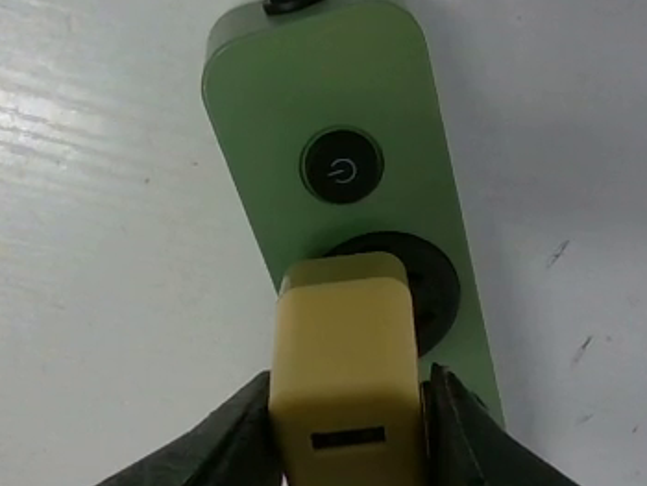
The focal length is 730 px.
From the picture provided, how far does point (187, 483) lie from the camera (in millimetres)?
87

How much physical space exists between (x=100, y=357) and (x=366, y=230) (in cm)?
9.2

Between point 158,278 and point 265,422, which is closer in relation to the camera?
point 265,422

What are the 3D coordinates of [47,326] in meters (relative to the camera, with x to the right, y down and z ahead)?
(-0.073, 0.022, 0.198)

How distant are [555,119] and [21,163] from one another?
12.9cm

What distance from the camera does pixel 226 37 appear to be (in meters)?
0.145

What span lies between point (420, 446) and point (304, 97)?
69mm

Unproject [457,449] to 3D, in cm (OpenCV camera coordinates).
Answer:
(1.9, 3.0, 10.1)

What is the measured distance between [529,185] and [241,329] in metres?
0.087

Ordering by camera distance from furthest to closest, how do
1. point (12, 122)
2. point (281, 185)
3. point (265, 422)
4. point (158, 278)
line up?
point (158, 278), point (12, 122), point (281, 185), point (265, 422)

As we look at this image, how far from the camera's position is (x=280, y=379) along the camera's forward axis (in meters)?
0.127

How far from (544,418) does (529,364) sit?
0.024 meters

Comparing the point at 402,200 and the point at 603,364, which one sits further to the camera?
the point at 603,364

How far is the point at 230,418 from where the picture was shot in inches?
4.41

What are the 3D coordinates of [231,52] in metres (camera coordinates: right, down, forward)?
(-0.017, -0.035, 0.140)

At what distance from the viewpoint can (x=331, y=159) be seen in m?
0.147

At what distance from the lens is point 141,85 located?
169 millimetres

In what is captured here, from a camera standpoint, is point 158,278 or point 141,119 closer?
point 141,119

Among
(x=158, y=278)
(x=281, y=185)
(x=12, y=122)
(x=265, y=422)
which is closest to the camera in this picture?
(x=265, y=422)

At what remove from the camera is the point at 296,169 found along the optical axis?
0.149 metres

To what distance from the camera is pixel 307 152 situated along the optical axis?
148mm

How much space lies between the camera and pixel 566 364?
0.714ft

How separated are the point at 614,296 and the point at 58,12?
0.161 meters
